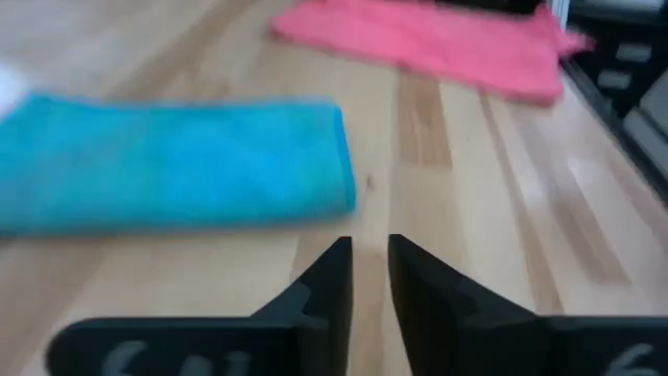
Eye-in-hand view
How far in front of the end effector tip, along its axis, is the blue towel at pixel (179, 162) in mm?
87 mm
teleop check: sideways distance from claw to the blue towel at pixel (179, 162) in mm?
Left by 99 mm
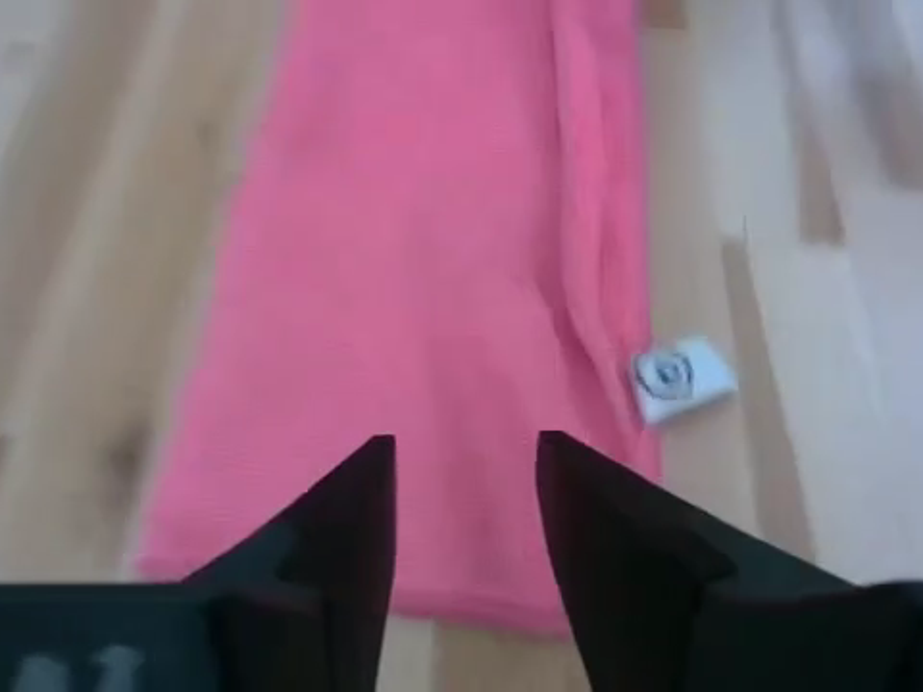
How far in front of the end effector tip, along its axis, is the white label at pixel (681, 377) in mm?
79 mm
teleop check: sideways distance from claw to the white label at pixel (681, 377) in mm?
Right by 73 mm
